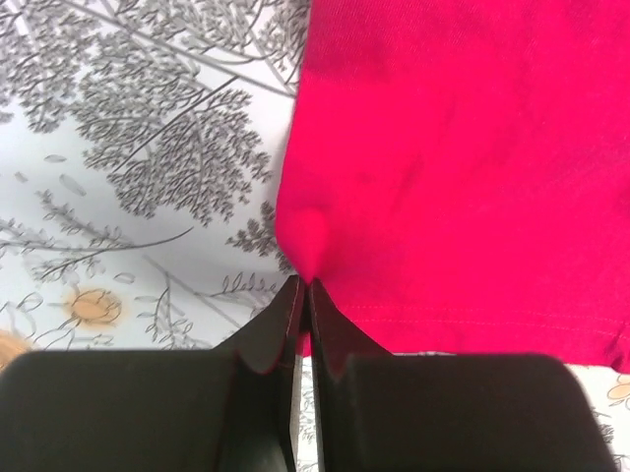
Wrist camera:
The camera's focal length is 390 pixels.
Which is farther out, pixel (223, 59) or pixel (323, 343)?

That's pixel (223, 59).

I'd like the distance from the camera to pixel (215, 39). Give it in metres. Roughly is fine.

I'd estimate 0.11 metres.

Which of pixel (57, 209) or pixel (441, 297) is the shorter distance from the camera?

Pixel (57, 209) sits closer.

